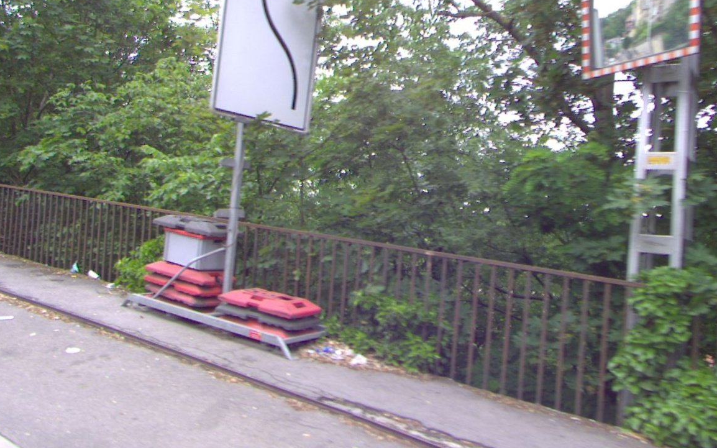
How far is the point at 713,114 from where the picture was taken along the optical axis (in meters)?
4.49

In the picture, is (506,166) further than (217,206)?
No

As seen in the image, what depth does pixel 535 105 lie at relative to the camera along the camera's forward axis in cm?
629

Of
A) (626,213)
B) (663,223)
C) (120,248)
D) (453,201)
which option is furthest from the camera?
(120,248)

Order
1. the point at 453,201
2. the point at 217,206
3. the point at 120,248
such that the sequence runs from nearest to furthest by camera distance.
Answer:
1. the point at 453,201
2. the point at 217,206
3. the point at 120,248

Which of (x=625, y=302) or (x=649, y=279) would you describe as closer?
(x=649, y=279)

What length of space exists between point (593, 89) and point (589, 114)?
2525 millimetres

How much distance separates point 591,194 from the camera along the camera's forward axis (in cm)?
503

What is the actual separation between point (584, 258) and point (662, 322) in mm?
1236

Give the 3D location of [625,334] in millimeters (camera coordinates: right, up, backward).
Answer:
(2111, -838, -4748)

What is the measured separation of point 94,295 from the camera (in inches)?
265

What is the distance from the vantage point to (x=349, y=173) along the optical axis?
10382 mm

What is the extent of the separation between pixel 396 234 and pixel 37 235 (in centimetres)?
511

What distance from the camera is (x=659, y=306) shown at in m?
3.91

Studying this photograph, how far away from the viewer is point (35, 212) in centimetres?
869

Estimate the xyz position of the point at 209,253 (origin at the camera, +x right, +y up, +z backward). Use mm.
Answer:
(-1403, -263, -5870)

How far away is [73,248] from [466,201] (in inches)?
201

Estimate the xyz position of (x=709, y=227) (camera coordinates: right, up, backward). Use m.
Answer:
(2.68, -0.02, -4.56)

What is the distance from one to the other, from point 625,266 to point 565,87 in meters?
1.70

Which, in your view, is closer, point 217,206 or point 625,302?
point 625,302

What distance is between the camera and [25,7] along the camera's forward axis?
9976mm

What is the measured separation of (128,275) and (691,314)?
5807 millimetres

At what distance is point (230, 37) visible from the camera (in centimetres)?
548
